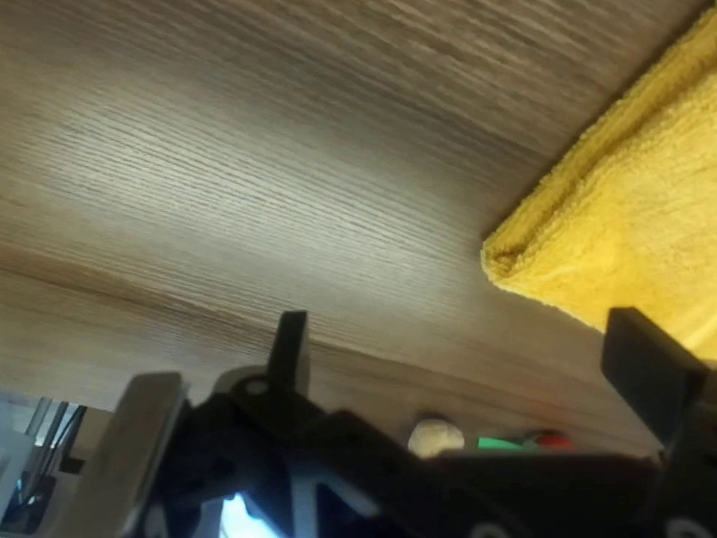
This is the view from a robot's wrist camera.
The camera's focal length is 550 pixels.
Prompt: Of the two, the point at (54, 423) and the point at (25, 277), which one is farther back?
Response: point at (54, 423)

Prompt: How far does the point at (187, 267) lie from the point of view of this shot, in centimetres? Just the number.
Response: 29.6

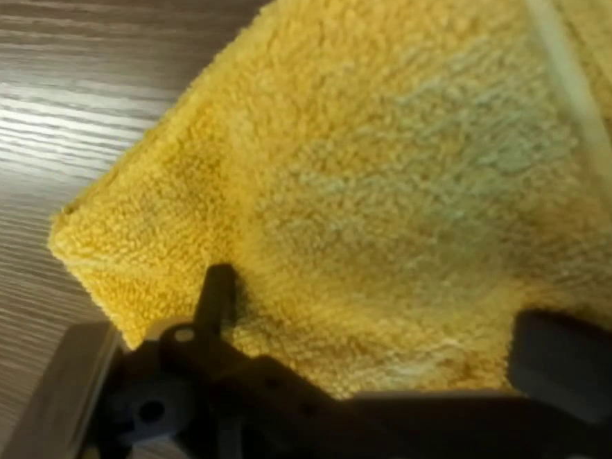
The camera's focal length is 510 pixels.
Prompt: Of the two, the point at (529, 368) and the point at (397, 412), which one is farther back?
Response: point at (529, 368)

Prompt: How far does the point at (239, 28) lie from the point of view of this shot, in centimetres? Just the number.
Response: 13.8

